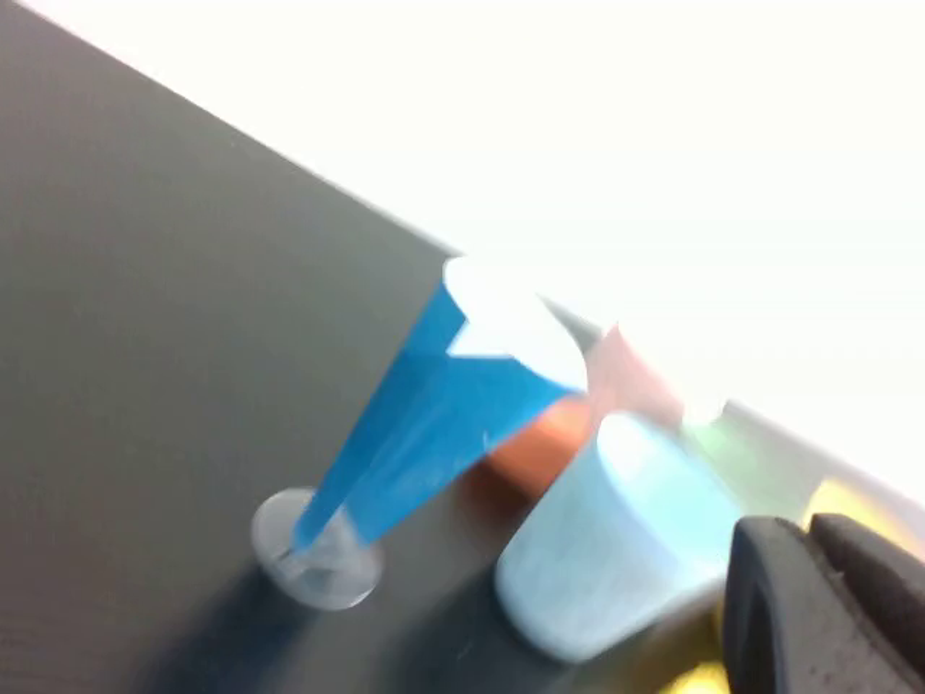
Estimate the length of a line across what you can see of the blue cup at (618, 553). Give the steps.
Real span ≈ 7.0 cm
Opposite edges: (547, 495), (681, 605)
Span in pixels = sqrt((681 - 547)^2 + (605 - 495)^2) = 173 px
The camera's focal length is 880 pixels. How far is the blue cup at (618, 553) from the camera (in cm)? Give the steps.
Distance = focal length * real span / span in pixels = 880 * 7.0 / 173 = 35.6 cm
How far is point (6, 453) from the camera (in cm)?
28.3
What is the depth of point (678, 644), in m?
0.438
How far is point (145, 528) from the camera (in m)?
0.295
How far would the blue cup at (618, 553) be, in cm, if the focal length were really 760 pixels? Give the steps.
Distance = focal length * real span / span in pixels = 760 * 7.0 / 173 = 30.8 cm
